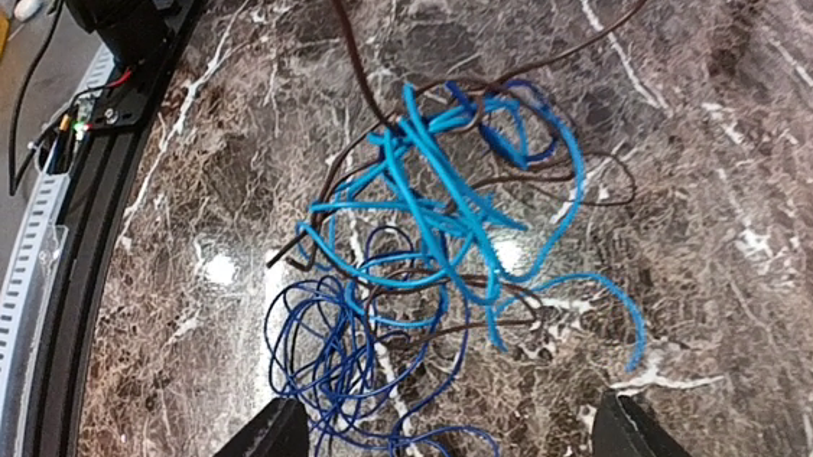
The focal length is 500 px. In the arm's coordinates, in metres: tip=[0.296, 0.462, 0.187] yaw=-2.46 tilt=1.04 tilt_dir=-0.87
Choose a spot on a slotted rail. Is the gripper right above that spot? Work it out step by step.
Slotted rail: at (35, 245)
Spot straight below the gripper: (461, 450)
Offset right in the image ~ -0.355 m
Offset up in the image ~ 0.115 m
Image right, in the arm's axes = (cos(yaw), sin(yaw)) = (cos(-2.46), sin(-2.46)) = (-0.777, -0.630)
Image up, in the arm's axes = (-sin(yaw), cos(yaw)) = (0.630, -0.777)
Move = offset right * image right + offset up * image up = -0.355 * (-0.777, -0.630) + 0.115 * (0.630, -0.777) = (0.348, 0.134) m
Target = tip + move = (0.296, 0.462) + (0.348, 0.134) = (0.644, 0.596) m
Length of the move = sqrt(0.348**2 + 0.134**2) = 0.373 m
Lined up (within 0.02 m)? 0.373 >= 0.02, so no
